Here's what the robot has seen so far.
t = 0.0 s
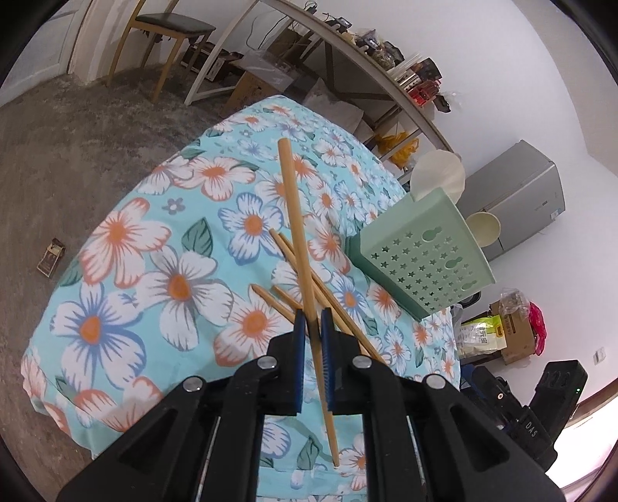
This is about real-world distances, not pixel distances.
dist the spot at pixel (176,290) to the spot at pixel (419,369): 30.7 cm
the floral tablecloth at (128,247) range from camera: 12.3 cm
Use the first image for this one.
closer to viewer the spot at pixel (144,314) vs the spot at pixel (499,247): the spot at pixel (144,314)
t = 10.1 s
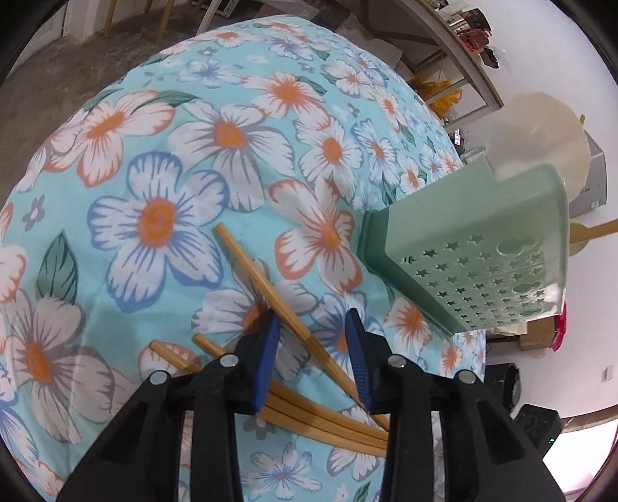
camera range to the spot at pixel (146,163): 8.0 cm
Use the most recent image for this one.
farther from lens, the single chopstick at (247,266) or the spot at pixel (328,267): the spot at pixel (328,267)
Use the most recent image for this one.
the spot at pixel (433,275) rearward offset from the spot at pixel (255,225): 3.9 cm
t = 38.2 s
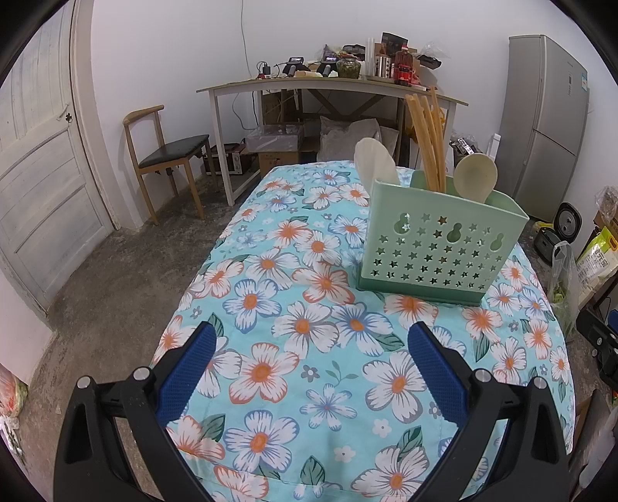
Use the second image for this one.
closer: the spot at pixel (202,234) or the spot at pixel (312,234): the spot at pixel (202,234)
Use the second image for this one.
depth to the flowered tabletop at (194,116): 8.9 cm
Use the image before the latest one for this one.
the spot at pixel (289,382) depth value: 10.6 cm
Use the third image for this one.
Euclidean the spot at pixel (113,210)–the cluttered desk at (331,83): 146.0 cm
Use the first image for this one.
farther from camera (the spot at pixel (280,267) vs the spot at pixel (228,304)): the spot at pixel (280,267)
